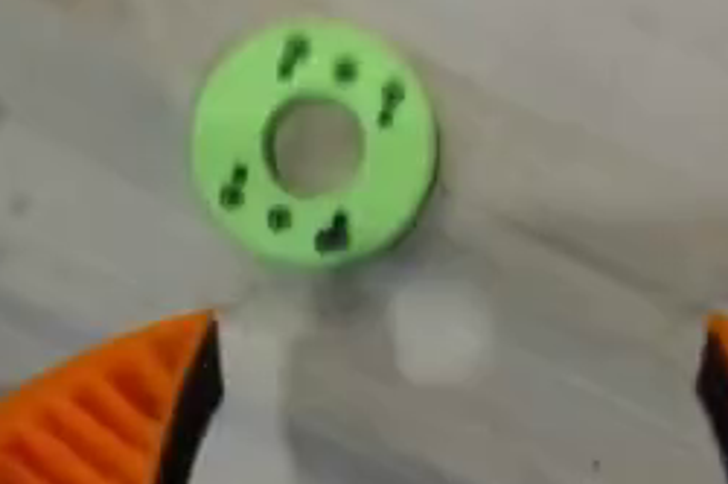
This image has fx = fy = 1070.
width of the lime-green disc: 9 cm
